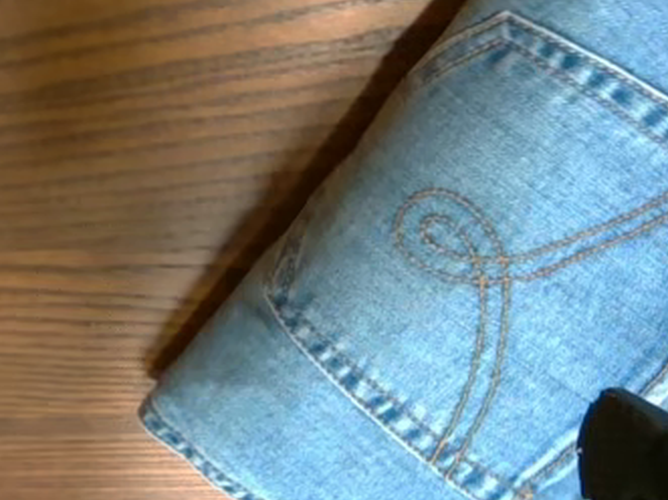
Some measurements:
Relative to the jaws, the side-to-side position of the pocket at pixel column 527, row 240 is 70 millimetres to the right.
The forward distance from the fingertips along the gripper's axis to the pocket at pixel column 527, row 240 is 84 millimetres.
To center on the denim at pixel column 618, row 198, the arm must translate right.
The denim sits 177 millimetres from the camera.
